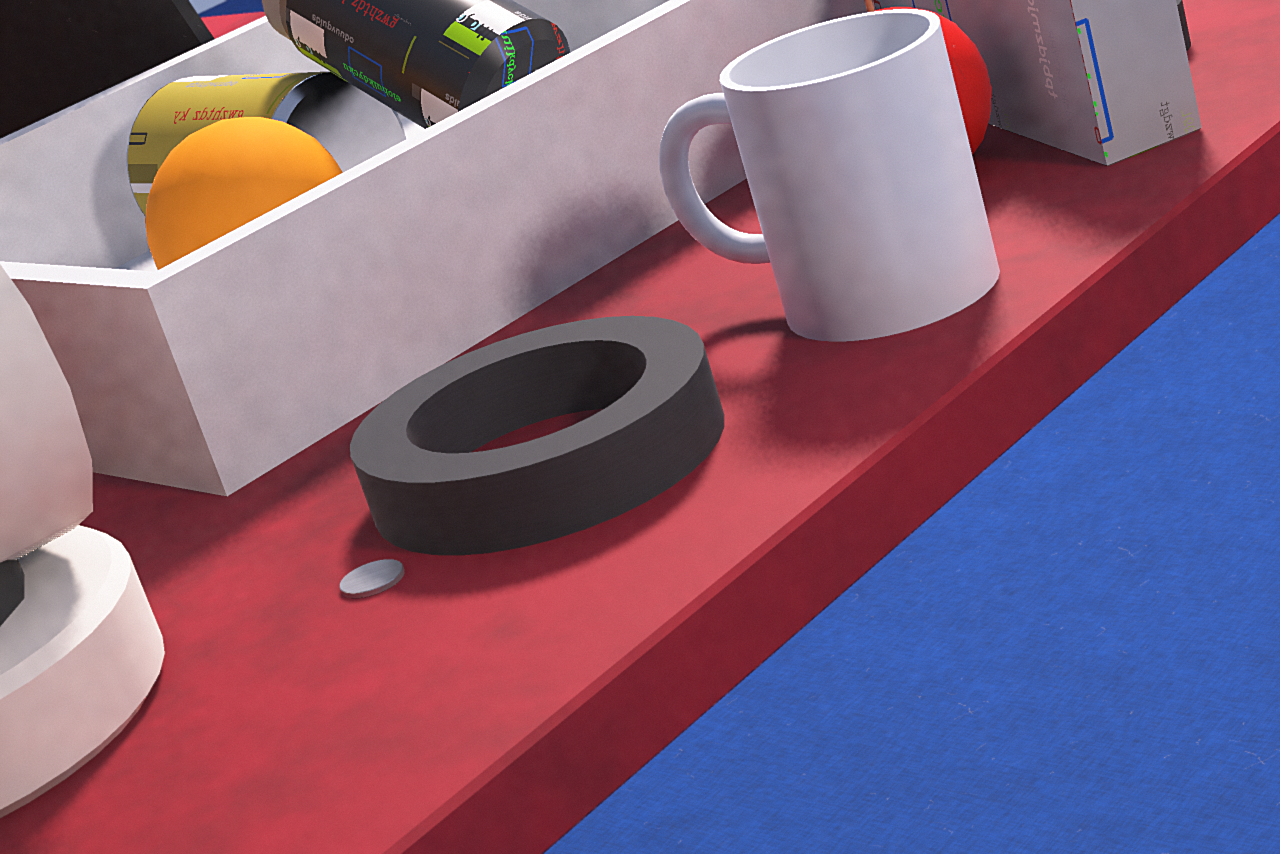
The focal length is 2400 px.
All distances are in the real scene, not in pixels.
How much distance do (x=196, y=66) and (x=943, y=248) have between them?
18.79 inches

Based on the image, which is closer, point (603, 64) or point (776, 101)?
point (776, 101)

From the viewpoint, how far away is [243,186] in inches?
34.96

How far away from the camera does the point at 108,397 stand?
81.2cm

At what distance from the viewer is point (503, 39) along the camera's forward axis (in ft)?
2.965

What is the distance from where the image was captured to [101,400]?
817 millimetres

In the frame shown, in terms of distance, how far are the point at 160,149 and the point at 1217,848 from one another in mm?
1040

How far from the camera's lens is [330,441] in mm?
807

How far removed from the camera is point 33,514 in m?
0.640

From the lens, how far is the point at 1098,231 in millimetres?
783

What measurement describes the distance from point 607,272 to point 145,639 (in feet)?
0.929

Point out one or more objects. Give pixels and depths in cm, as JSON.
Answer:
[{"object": "mug", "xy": [847, 176], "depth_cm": 73.2}]

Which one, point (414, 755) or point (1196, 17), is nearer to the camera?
point (414, 755)

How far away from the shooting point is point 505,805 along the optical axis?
0.575m

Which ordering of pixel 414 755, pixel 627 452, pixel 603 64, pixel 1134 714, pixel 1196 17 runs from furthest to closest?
pixel 1134 714, pixel 1196 17, pixel 603 64, pixel 627 452, pixel 414 755

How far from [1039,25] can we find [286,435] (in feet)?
0.982

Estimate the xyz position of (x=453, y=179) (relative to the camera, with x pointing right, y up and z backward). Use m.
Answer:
(-0.065, 0.087, -0.843)

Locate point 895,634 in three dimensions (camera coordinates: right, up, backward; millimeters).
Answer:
(230, -187, -2160)
